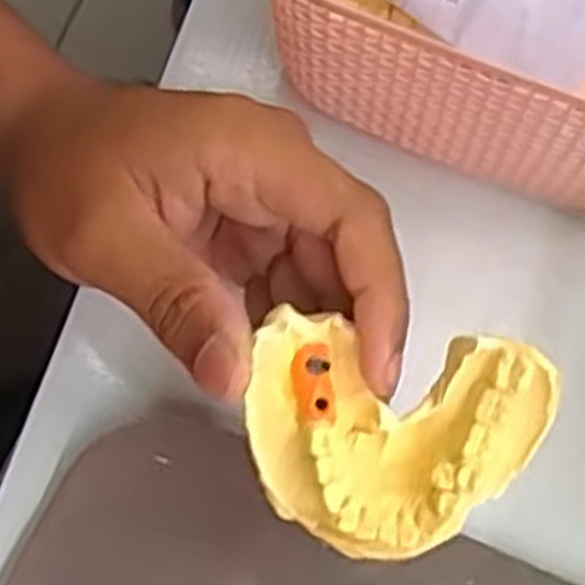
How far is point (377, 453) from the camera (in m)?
0.241
